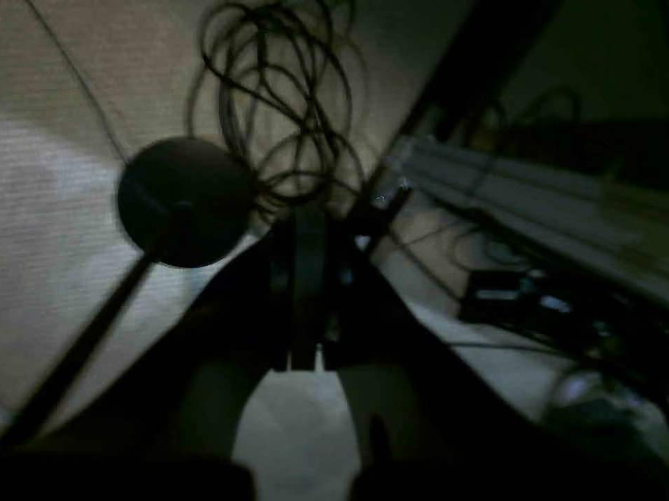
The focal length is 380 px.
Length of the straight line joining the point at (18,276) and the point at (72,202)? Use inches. About 1.8 in apart.
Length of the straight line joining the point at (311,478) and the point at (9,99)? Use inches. About 9.9 in apart.
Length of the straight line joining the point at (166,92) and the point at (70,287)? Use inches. About 4.1 in apart.
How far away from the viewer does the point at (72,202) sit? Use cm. 16.1 cm or so.
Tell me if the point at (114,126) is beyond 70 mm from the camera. Yes.
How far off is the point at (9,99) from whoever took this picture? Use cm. I'd say 14.3 cm.
